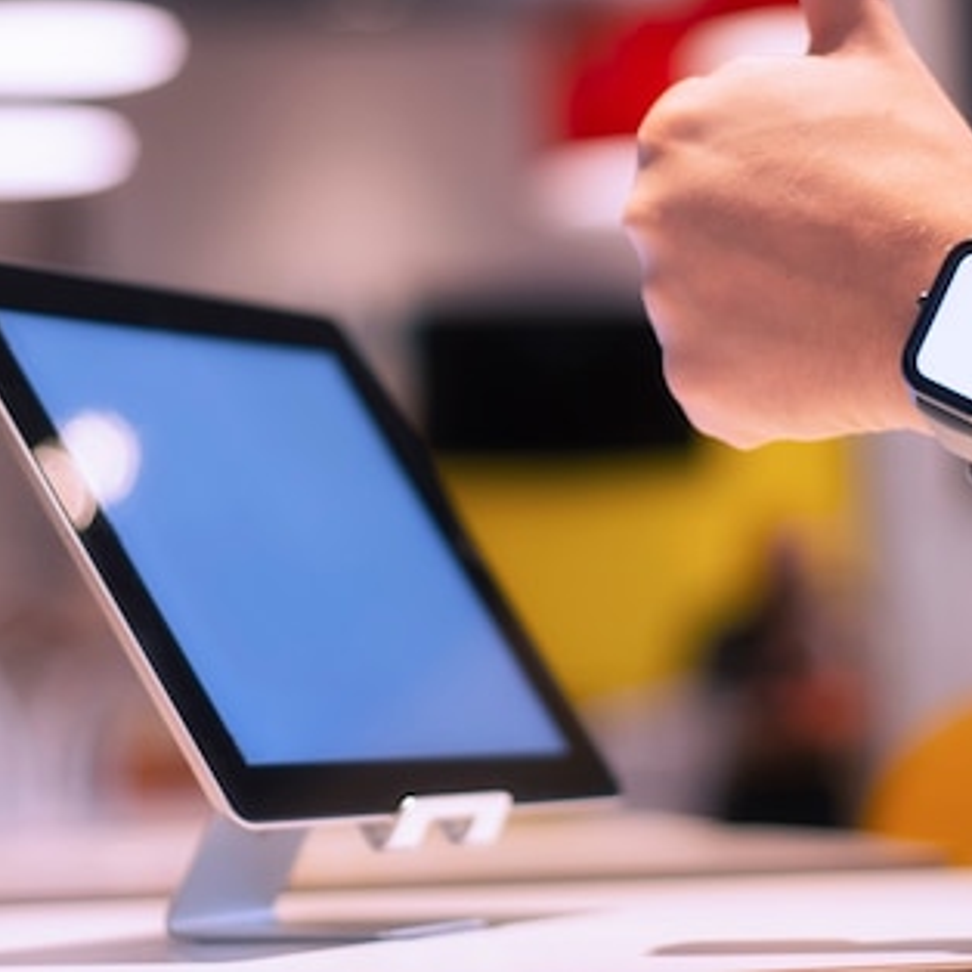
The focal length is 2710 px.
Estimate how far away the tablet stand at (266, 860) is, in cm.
124.3
